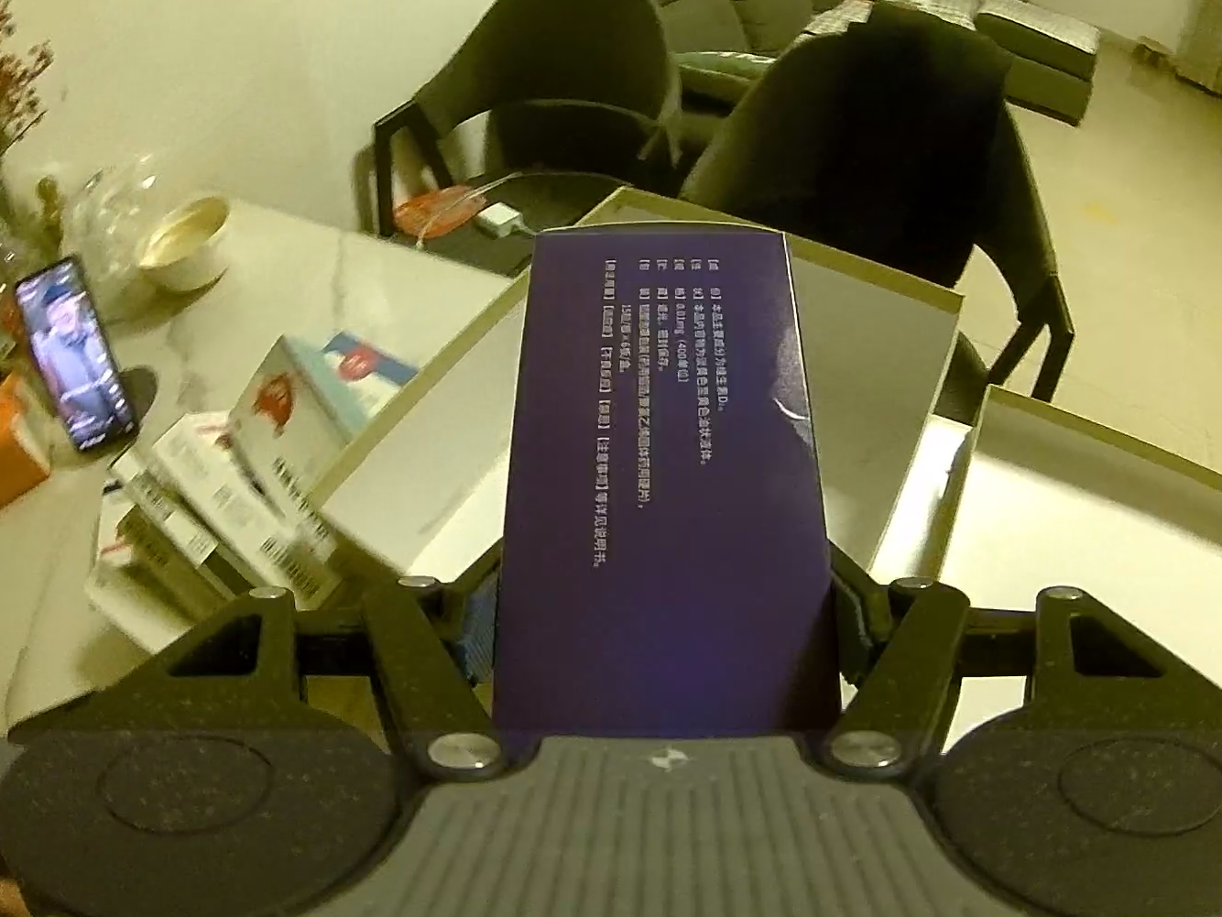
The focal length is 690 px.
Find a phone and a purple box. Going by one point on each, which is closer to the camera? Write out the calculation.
Phone: at (103, 389), depth ≈ 43.4 cm
Purple box: at (662, 601), depth ≈ 10.5 cm
Depths: 10.5 < 43.4
Closer: purple box
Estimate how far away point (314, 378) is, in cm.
39.2
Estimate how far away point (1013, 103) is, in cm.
258.8
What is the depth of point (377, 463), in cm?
33.0
